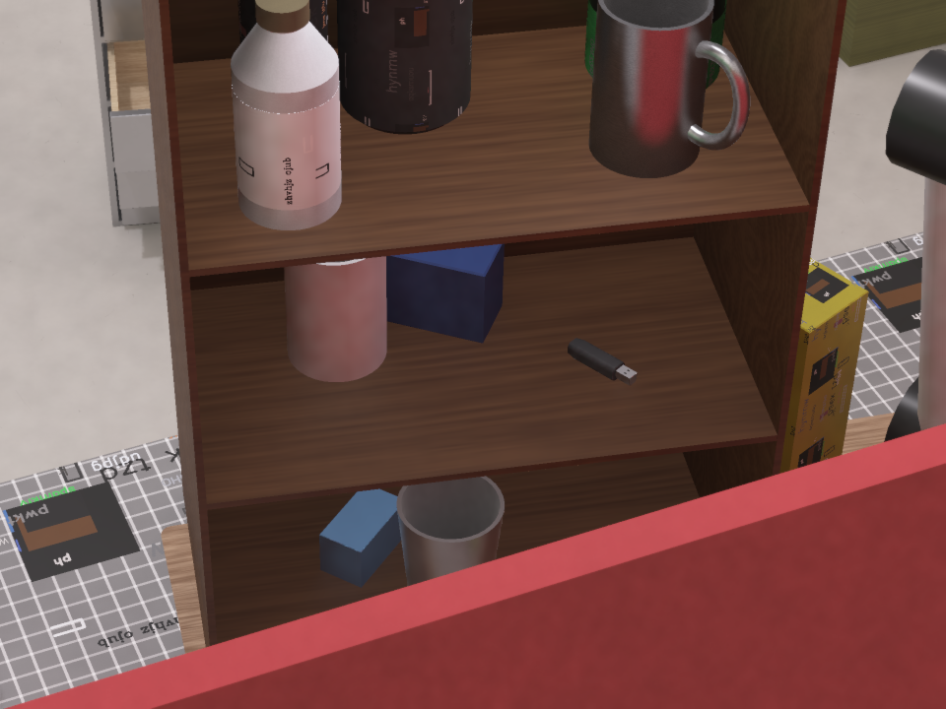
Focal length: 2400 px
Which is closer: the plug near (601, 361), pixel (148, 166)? The plug near (601, 361) sits closer.
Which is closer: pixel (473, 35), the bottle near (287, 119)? The bottle near (287, 119) sits closer.
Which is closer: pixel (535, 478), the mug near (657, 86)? The mug near (657, 86) sits closer.
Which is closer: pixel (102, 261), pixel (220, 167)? Pixel (220, 167) sits closer.
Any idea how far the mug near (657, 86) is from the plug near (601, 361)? Around 0.25 m, point to point.
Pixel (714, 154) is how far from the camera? Roughly 1.46 m from the viewpoint.
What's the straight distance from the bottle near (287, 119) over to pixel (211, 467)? Estimated: 0.27 m.
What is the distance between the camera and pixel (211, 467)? Approximately 1.52 m.
